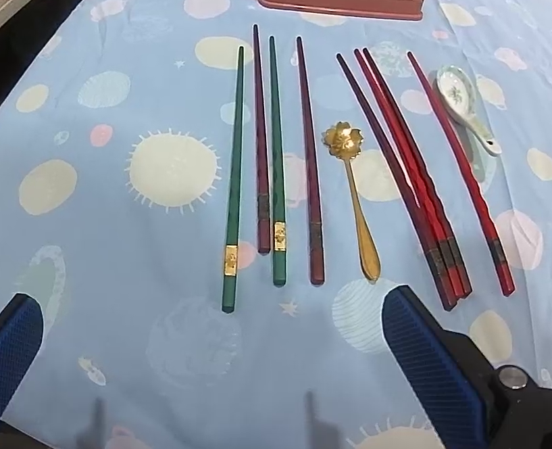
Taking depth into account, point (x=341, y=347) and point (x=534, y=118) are 11.2 inches apart.
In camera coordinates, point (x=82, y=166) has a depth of 10.8 inches.
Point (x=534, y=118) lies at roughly 13.0 inches from the camera.
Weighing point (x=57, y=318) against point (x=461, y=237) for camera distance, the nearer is point (x=57, y=318).
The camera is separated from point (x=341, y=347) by 8.8 inches.
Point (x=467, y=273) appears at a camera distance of 9.8 inches.
